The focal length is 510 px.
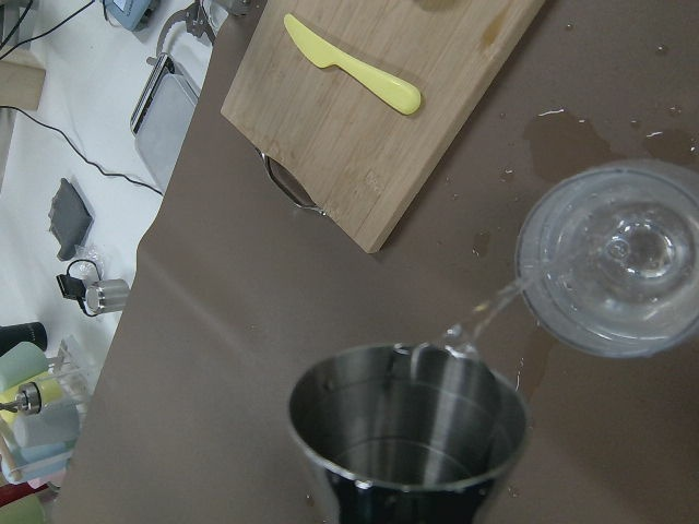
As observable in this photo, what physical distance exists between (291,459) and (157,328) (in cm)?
26.0

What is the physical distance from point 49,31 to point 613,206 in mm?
1144

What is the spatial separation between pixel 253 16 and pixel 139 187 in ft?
1.443

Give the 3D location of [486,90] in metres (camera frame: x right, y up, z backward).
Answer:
(0.103, 0.132, -0.383)

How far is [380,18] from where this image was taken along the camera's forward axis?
41.4cm

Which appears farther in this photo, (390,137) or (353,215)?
(353,215)

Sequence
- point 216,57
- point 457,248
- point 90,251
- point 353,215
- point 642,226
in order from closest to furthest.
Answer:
point 642,226
point 457,248
point 353,215
point 216,57
point 90,251

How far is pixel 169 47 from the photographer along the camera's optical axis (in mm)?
762

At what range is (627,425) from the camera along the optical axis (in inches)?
13.64

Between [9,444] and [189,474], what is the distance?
44.5cm

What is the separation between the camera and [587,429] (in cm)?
36.2

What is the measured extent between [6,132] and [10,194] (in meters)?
0.160

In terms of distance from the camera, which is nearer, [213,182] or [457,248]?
[457,248]

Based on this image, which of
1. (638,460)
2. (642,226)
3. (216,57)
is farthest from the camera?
(216,57)

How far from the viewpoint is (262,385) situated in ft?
1.832

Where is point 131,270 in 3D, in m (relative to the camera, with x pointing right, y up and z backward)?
(-0.380, -0.009, -0.884)

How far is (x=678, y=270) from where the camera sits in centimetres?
16.4

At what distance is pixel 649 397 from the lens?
0.337 meters

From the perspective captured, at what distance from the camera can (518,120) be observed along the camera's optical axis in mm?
373

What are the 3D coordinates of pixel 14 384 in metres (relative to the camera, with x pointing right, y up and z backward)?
(-0.586, -0.210, -0.884)

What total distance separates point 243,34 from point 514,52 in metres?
0.290

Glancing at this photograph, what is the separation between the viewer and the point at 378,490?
18.7cm

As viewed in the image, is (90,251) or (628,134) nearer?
(628,134)
